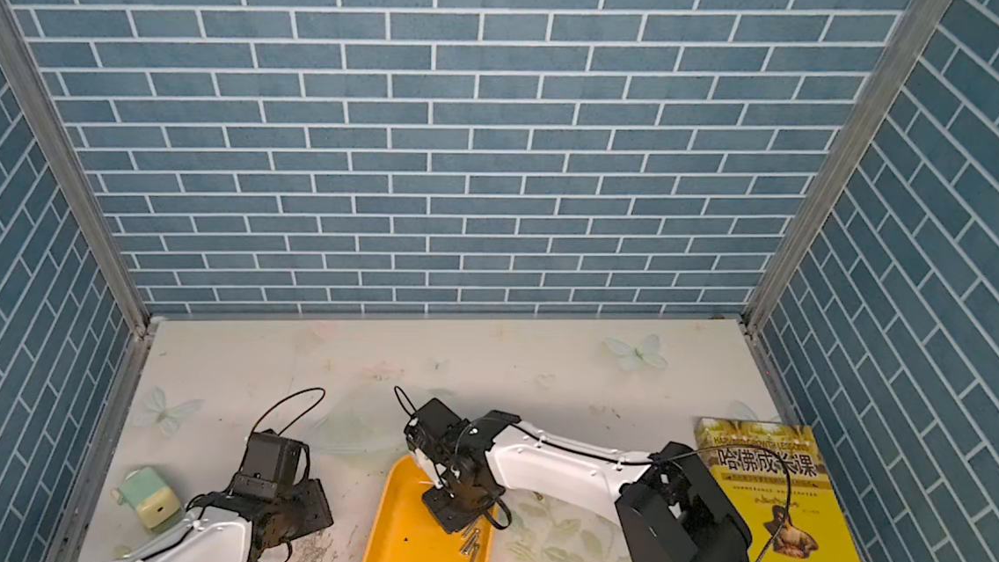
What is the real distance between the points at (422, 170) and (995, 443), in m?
0.828
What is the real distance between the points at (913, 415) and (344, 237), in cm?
89.3
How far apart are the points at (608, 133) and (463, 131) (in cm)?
22.1
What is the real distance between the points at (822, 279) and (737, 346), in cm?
18.8
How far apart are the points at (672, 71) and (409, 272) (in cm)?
52.6
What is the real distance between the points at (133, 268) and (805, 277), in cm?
120.1
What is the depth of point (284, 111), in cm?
95.3
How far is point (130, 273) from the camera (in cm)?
118.1
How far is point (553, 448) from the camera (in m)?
0.653
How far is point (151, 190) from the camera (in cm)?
105.7
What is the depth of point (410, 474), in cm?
94.1
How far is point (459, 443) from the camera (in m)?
0.720
